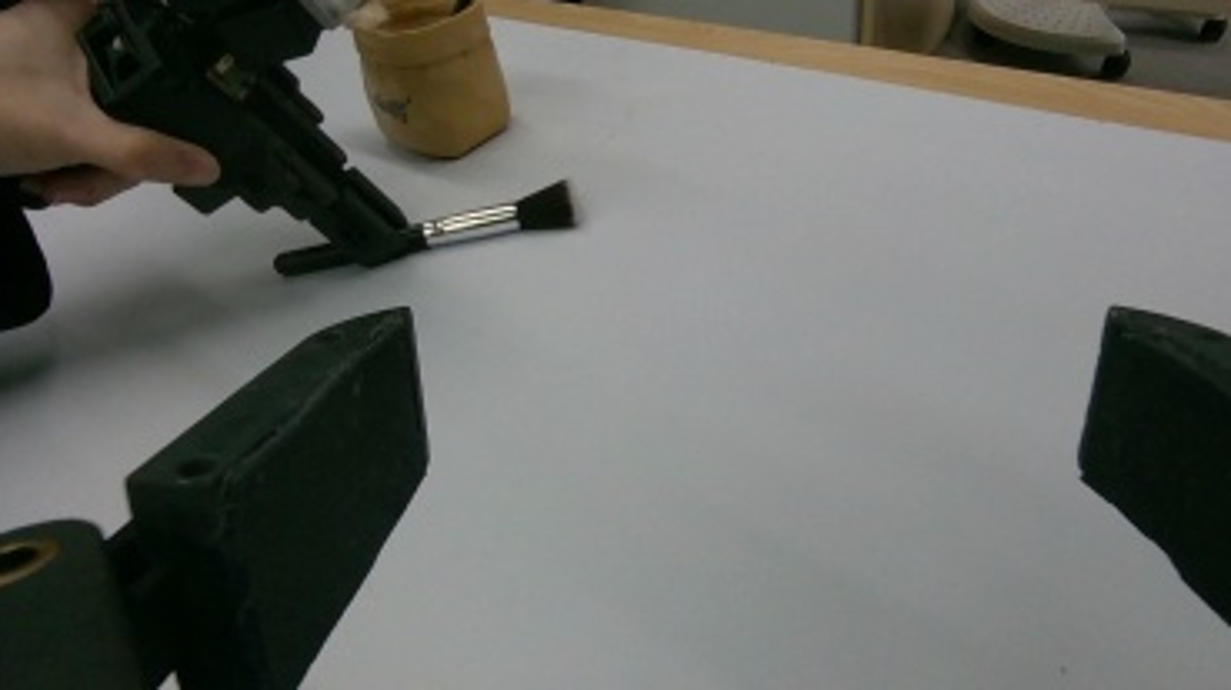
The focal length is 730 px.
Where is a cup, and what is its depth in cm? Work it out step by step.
Position in the image: (432, 71)
Opposite edges: (369, 92), (497, 54)
Size in the image = sqrt((497 - 369)^2 + (92 - 54)^2) = 134 px
Actual size ≈ 7.5 cm
Depth = focal length * actual size / size in the image = 730 * 7.5 / 134 = 40.9 cm
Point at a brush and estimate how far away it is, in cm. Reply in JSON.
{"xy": [482, 221], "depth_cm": 35.5}
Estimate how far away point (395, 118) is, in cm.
41.0
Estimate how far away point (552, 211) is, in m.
0.355
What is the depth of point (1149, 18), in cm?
192.6
